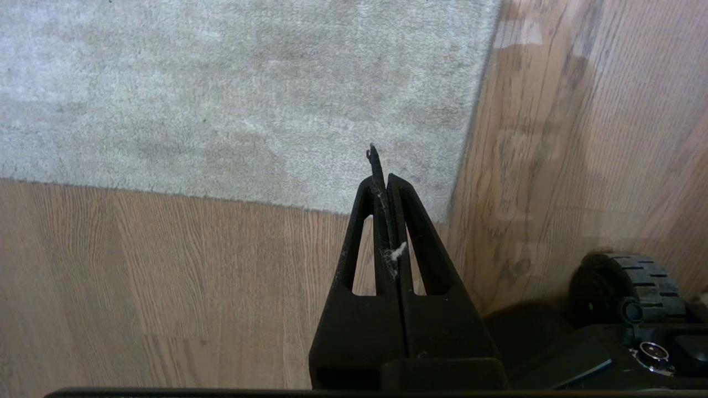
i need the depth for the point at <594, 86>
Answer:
429mm
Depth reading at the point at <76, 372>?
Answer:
666mm
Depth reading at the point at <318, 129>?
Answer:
452mm
